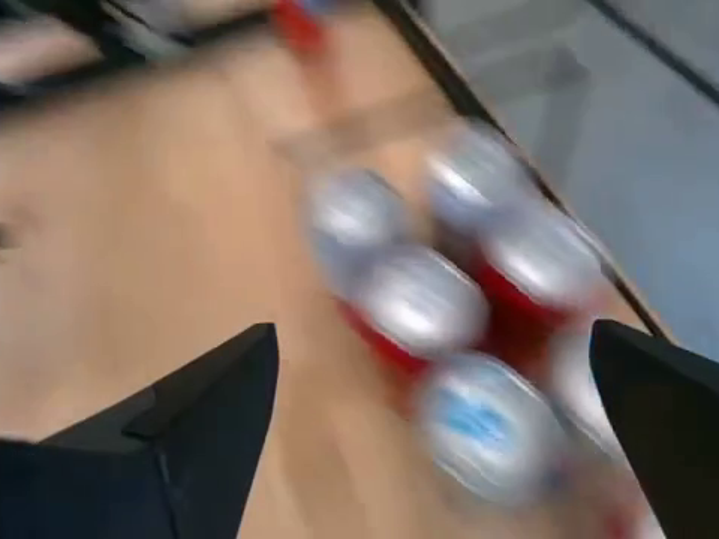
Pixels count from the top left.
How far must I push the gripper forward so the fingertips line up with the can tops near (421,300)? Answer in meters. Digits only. 0.121
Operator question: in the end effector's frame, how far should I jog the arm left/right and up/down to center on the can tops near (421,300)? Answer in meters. 0.009 to the right / 0.042 down
